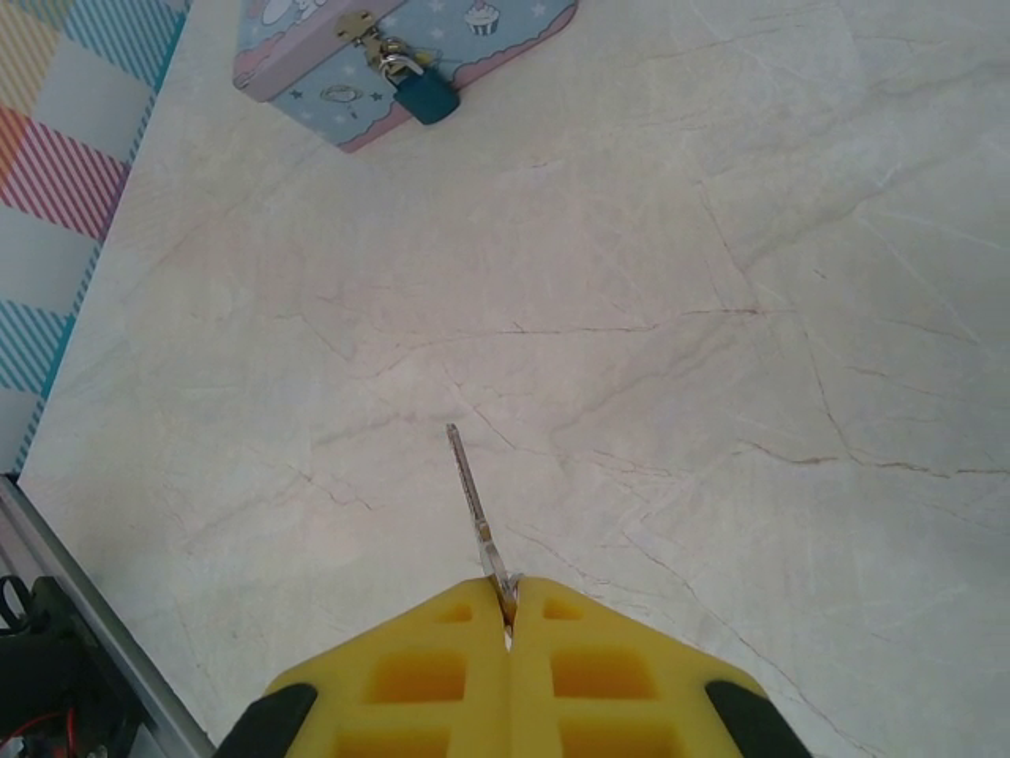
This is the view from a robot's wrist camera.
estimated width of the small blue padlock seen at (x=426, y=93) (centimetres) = 2.4
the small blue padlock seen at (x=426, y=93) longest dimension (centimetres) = 4.3
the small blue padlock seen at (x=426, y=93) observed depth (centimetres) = 31.8
